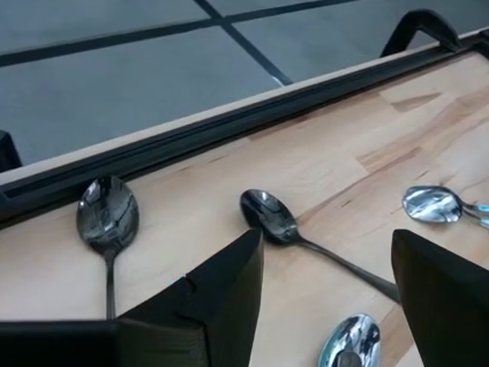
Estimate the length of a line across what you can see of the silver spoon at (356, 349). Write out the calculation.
Actual span ≈ 3.8 cm
Edge pixels: (322, 349), (380, 349)
Apparent span = 380 − 322 = 58 px
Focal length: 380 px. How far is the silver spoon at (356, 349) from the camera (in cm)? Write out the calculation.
Depth = focal length × actual span ÷ apparent span = 380 × 3.8 ÷ 58 = 24.9 cm
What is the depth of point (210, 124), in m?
0.330
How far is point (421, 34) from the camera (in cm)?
59.4
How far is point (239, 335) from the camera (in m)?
0.078
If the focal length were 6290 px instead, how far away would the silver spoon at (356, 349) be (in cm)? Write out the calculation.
Depth = focal length × actual span ÷ apparent span = 6290 × 3.8 ÷ 58 = 412.1 cm
